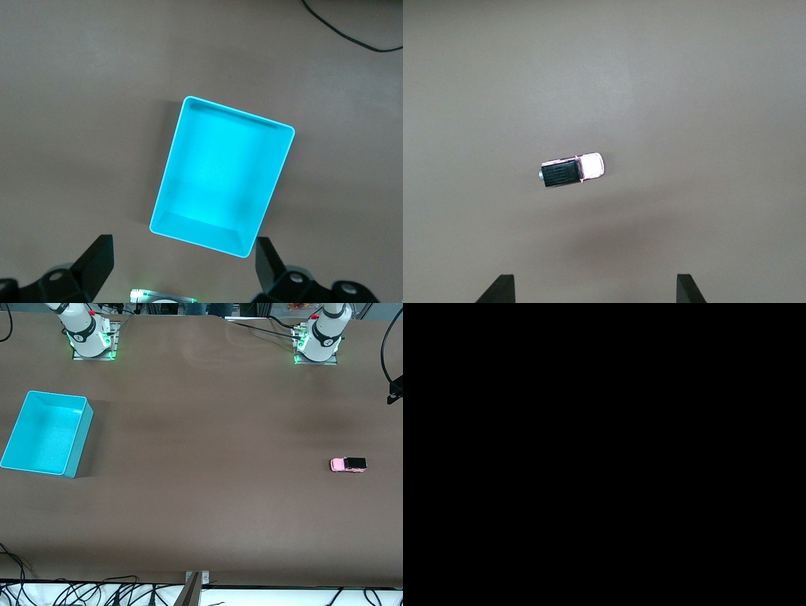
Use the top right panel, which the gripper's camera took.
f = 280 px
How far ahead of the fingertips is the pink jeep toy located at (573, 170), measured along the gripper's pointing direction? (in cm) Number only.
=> 40
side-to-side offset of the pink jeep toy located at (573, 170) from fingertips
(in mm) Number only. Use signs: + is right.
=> -72
